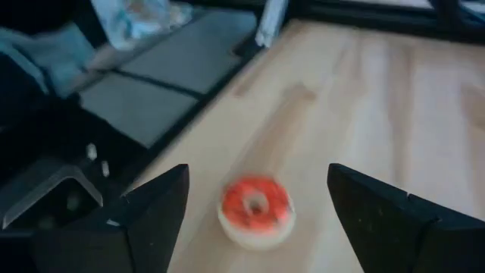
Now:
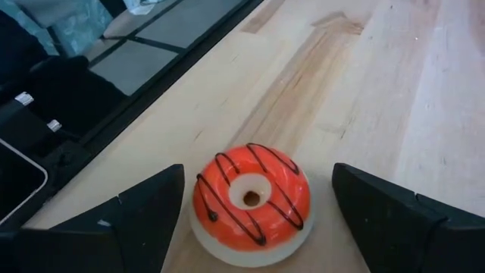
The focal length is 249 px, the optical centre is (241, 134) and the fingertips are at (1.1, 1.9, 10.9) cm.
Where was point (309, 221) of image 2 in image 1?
[289, 225]
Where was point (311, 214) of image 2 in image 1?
[289, 220]
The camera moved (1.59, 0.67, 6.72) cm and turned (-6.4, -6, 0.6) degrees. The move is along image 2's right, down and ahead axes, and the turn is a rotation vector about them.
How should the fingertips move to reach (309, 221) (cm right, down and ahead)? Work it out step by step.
Match in image 1: (289, 225)
Lens distortion: small
Without the rotation = (289, 225) rotated by (6.4, 6, -0.6) degrees = (315, 196)
Shift in y = 196 - 221 = -25 px
Pixels from centre = 196 - 134 = 62 px
Depth = (focal length · move down - pixels from centre · move ahead) / shift = (249 · 0.67 - 62 · 6.72) / (-25) = (166.83 - 416.64) / (-25) = -249.81 / (-25) = 10.0 cm
Right of the camera = (x - centre x) · depth / focal length = (309 - 241) · 10.0 / 249 = 2.7 cm
Down from the camera = (y - centre y) · depth / focal length = (221 - 134) · 10.0 / 249 = 3.5 cm
From the fingertips = (right, down, depth) - fingertips = (2.7, 3.5, 10.0) - (1.1, 1.9, 10.9) = (1.6, 1.6, -0.9) cm
Would closing now pinch that exact spot? maybe
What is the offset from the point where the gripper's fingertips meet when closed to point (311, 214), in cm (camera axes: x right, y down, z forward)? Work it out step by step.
Match in image 1: (289, 220)
Lens distortion: small
Without the rotation = (289, 220) rotated by (6.4, 6, -0.6) degrees = (315, 191)
Shift in y = 191 - 214 = -23 px
Pixels from centre = 191 - 134 = 57 px
Depth = (focal length · move down - pixels from centre · move ahead) / shift = (249 · 0.67 - 57 · 6.72) / (-23) = (166.83 - 383.04) / (-23) = -216.21 / (-23) = 9.4 cm
Right of the camera = (x - centre x) · depth / focal length = (311 - 241) · 9.4 / 249 = 2.6 cm
Down from the camera = (y - centre y) · depth / focal length = (214 - 134) · 9.4 / 249 = 3.0 cm
From the fingertips = (right, down, depth) - fingertips = (2.6, 3.0, 9.4) - (1.1, 1.9, 10.9) = (1.5, 1.1, -1.5) cm
Would closing now pinch that exact spot? yes
